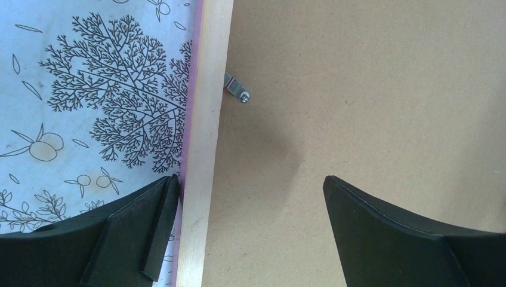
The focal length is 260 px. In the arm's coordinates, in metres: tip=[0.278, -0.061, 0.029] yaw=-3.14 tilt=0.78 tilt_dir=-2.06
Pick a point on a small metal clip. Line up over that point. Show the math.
Small metal clip: pixel (233, 85)
Spot straight below the gripper: (237, 169)
Gap right in the image: about -0.005 m
Gap up in the image: about 0.053 m
Image right, in the arm's axes = (cos(yaw), sin(yaw)) = (cos(-3.14), sin(-3.14)) = (-1.000, -0.002)
Image up, in the arm's axes = (-sin(yaw), cos(yaw)) = (0.002, -1.000)
Move = gap right * image right + gap up * image up = -0.005 * (-1.000, -0.002) + 0.053 * (0.002, -1.000) = (0.005, -0.053) m
Goal = tip + move = (0.278, -0.061) + (0.005, -0.053) = (0.283, -0.114) m
Distance to move = sqrt(0.005^2 + (-0.053)^2) = 0.053 m
Lined up before moving (within 0.02 m)? 0.053 >= 0.02, so no
